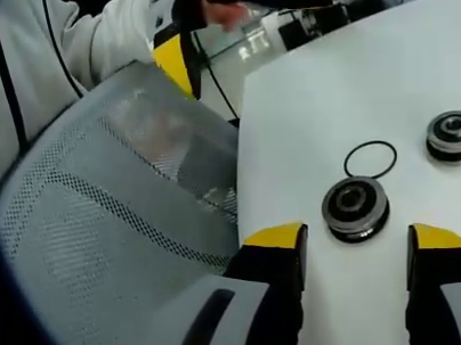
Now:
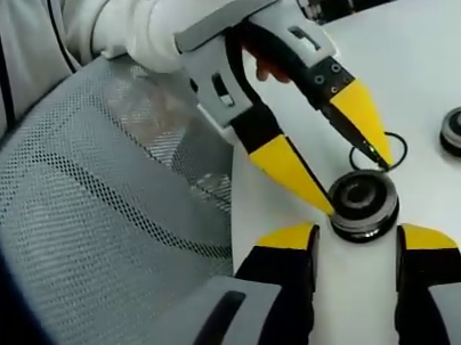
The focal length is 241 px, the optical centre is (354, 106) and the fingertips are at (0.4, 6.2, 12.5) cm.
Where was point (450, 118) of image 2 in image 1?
[434, 125]
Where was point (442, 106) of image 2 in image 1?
[429, 111]
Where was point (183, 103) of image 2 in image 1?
[184, 121]
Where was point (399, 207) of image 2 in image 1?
[390, 209]
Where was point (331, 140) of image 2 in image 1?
[327, 151]
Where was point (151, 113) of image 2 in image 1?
[154, 131]
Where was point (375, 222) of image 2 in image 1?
[368, 223]
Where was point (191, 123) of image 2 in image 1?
[193, 140]
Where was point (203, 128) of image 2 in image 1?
[206, 145]
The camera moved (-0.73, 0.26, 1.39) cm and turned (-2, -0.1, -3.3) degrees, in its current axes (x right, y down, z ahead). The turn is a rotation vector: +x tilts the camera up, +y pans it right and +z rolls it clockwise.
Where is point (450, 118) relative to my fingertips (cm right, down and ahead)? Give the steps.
Same point in image 1: (434, 125)
Lens distortion: small
With the camera's turn undone = (434, 125) rotated by (2, 0.1, 3.3) degrees = (433, 121)
Parallax in x = 433 - 450 = -17 px
Pixels from centre = 433 - 354 = 79 px
Depth = (focal length × move right - pixels from centre × move ahead) / parallax = (241 × (-0.73) - 79 × 1.39) / (-17) = (-175.93 - 109.81) / (-17) = -285.74 / (-17) = 16.8 cm
Right of the camera ≈ 7.1 cm
Down from the camera ≈ 0.9 cm
Offset = (right, down, depth) - fingertips = (7.1, 0.9, 16.8) - (0.4, 6.2, 12.5) = (6.7, -5.3, 4.3) cm
Between the fingers? no
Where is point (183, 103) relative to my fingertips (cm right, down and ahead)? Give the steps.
Same point in image 1: (184, 121)
Lens distortion: too large to triangulate
Depth by eye ≈ 24.8 cm
Right of the camera ≈ -21.5 cm
Down from the camera ≈ -0.5 cm
Offset = (right, down, depth) - fingertips = (-21.5, -0.5, 24.8) - (0.4, 6.2, 12.5) = (-21.9, -6.7, 12.3) cm
Between the fingers? no
